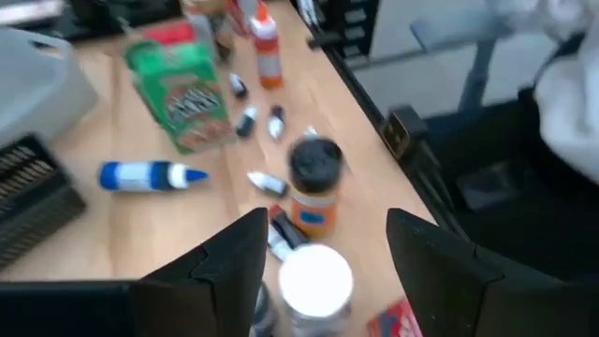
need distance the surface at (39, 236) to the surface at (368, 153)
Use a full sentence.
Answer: The straight-line distance between the surface at (39, 236) and the surface at (368, 153) is 0.379 m.
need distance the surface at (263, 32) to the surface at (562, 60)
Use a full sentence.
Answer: The straight-line distance between the surface at (263, 32) and the surface at (562, 60) is 0.481 m.
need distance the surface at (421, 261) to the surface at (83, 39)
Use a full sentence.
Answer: The straight-line distance between the surface at (421, 261) and the surface at (83, 39) is 0.674 m.
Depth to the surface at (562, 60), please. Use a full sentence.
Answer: From the look of it, the surface at (562, 60) is 0.484 m from the camera.
